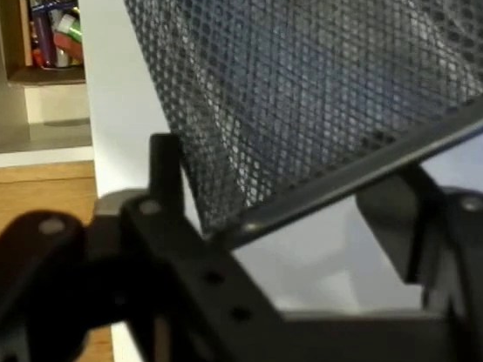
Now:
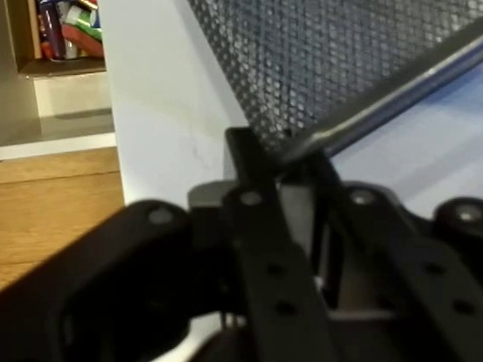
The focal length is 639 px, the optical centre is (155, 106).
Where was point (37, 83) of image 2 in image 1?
[27, 90]
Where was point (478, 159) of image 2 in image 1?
hidden
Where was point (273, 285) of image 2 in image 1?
on the gripper
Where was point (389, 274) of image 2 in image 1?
on the gripper
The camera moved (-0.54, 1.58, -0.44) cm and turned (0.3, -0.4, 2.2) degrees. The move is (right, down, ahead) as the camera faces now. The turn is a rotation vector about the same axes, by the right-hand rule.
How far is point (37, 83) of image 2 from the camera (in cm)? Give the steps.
Same point in image 1: (27, 90)
Lens distortion: small
Without the rotation = (27, 90) rotated by (-0.3, 0.4, -2.2) degrees = (31, 98)
Shift in y = 98 - 83 = 15 px
Pixels from centre = 98 - 106 = -8 px
Depth = (focal length * move down - pixels from centre * move ahead) / shift = (639 * 1.58 - (-8) * (-0.44)) / 15 = (1009.62 - 3.52) / 15 = 1006.1 / 15 = 67.1 cm
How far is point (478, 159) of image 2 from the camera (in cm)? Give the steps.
Same point in image 1: hidden, so can't triangulate
Estimated depth: about 24.1 cm
